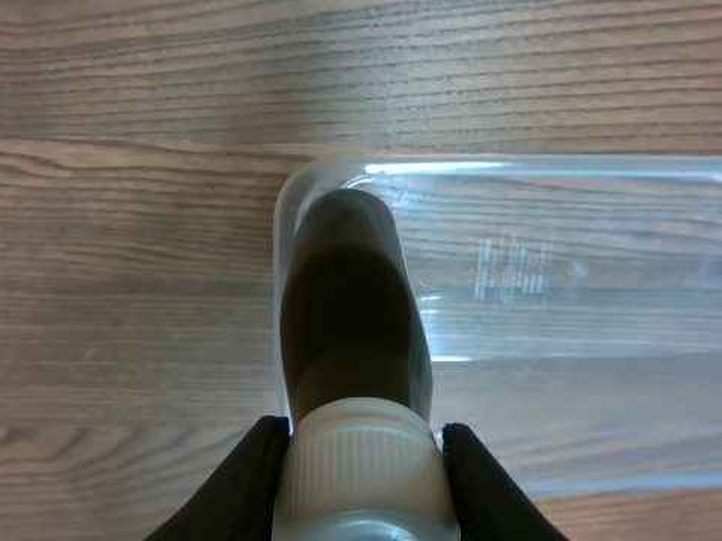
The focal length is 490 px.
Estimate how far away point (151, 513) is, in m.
0.302
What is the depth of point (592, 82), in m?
0.249
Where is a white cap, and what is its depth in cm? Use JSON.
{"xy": [364, 490], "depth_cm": 7.1}
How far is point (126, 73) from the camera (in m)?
0.230
